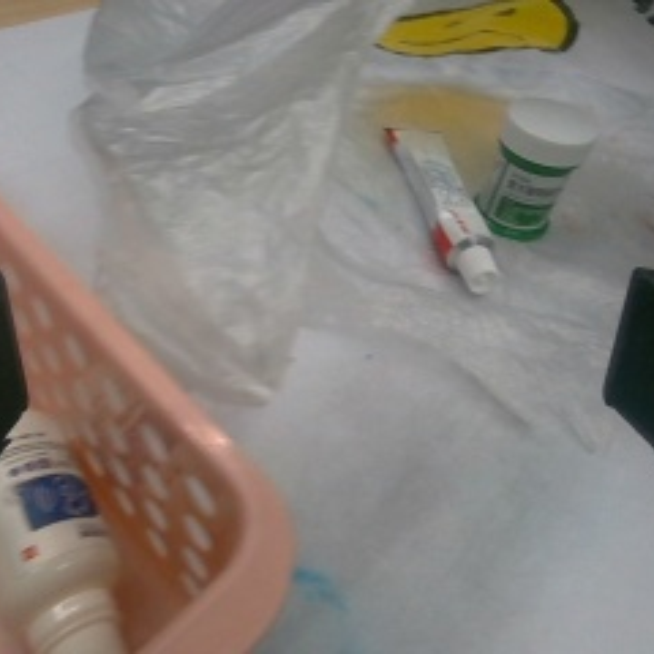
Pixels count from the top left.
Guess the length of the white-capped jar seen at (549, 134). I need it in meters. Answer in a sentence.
It comes to about 0.064 meters.

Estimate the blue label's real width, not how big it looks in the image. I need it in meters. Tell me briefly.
Around 0.015 meters, I'd say.

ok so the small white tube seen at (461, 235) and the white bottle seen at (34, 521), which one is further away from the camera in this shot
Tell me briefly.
The small white tube, I'd say.

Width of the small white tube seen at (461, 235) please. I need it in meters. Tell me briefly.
Just about 0.021 meters.

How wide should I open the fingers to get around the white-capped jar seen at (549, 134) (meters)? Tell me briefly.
Around 0.032 meters across.

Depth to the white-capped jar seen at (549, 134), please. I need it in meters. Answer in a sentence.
I'd estimate 0.251 meters.

